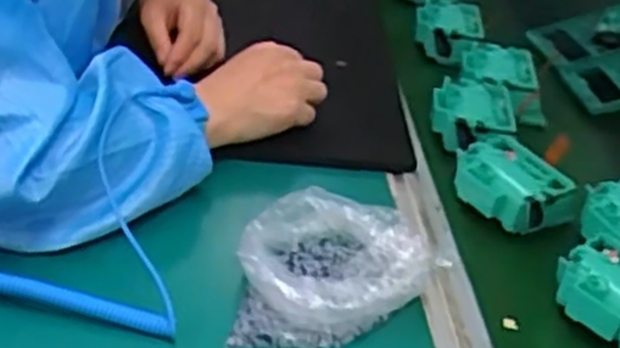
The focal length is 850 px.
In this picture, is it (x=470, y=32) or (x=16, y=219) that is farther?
(x=470, y=32)

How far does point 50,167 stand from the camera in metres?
0.498

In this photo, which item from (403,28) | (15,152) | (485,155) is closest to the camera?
(15,152)

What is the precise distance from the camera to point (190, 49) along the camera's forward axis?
0.714 m

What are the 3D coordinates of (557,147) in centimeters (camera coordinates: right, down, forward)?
(19.5, -2.1, 67.8)

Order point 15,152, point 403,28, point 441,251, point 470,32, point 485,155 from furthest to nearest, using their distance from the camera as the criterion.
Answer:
point 403,28 > point 470,32 > point 485,155 > point 441,251 > point 15,152

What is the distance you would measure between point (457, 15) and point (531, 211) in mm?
324

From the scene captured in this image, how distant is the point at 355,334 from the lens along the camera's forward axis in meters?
0.517

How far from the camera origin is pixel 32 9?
521mm

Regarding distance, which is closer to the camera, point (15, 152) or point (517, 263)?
point (15, 152)

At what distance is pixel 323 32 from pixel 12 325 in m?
0.553

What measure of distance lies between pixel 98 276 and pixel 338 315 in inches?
6.15

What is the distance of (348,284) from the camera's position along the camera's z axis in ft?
1.716

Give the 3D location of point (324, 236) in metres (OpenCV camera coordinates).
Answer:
(0.010, 0.043, 0.586)

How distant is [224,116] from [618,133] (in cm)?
43.7

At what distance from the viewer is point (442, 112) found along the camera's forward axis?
0.732 metres

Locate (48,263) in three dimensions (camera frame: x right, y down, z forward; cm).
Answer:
(-16.8, 5.7, 53.5)

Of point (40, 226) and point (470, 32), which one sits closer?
point (40, 226)

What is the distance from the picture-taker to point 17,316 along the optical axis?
50.1 centimetres

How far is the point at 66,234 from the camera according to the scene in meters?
0.535

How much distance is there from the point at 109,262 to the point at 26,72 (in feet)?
0.427

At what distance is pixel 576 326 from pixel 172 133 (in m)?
0.296

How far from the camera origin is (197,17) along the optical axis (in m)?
0.714
